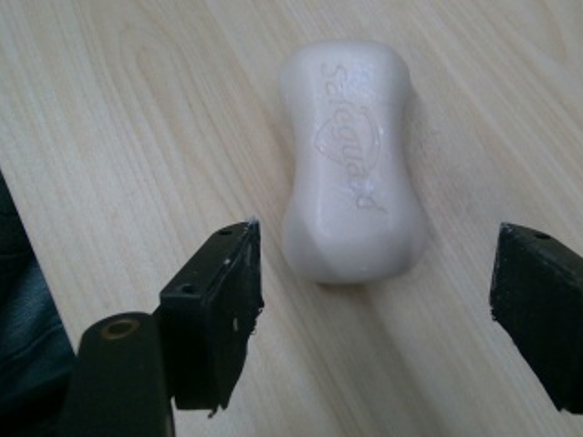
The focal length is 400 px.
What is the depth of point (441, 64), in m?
0.179
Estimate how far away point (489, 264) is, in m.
0.163
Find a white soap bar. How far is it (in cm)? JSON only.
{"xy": [356, 224], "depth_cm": 13.1}
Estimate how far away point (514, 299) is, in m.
0.088
